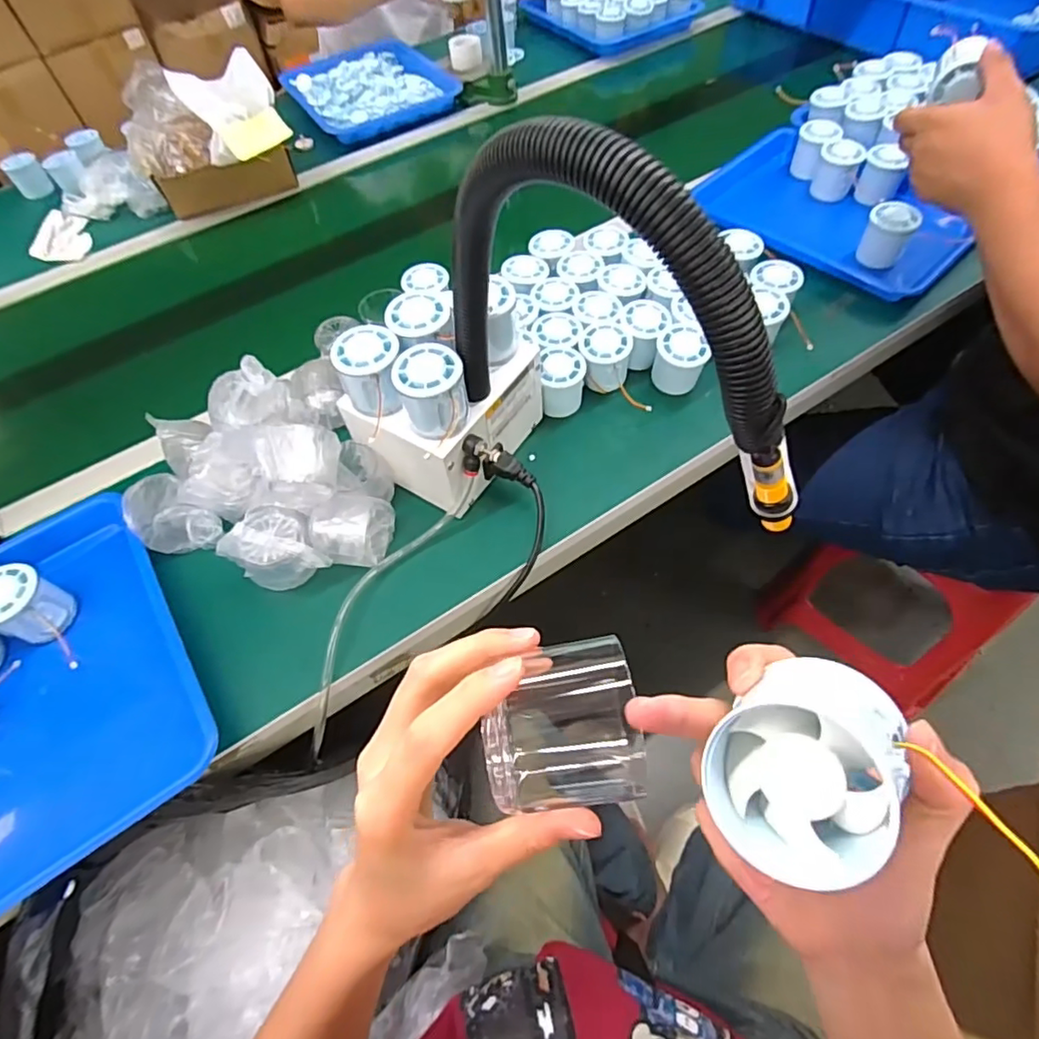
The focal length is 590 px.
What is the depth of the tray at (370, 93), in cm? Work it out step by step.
Opposite edges: (280, 75), (461, 92)
Actual span: about 35.7 cm
Span in pixels = sqrt((461 - 280)^2 + (92 - 75)^2) = 182 px
Depth = focal length * actual span / span in pixels = 590 * 35.7 / 182 = 115.7 cm
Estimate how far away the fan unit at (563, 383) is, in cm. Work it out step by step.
Opposite edges: (562, 347), (562, 419)
Actual span: about 7.9 cm
Span in pixels = 419 - 347 = 72 px
Depth = focal length * actual span / span in pixels = 590 * 7.9 / 72 = 64.7 cm
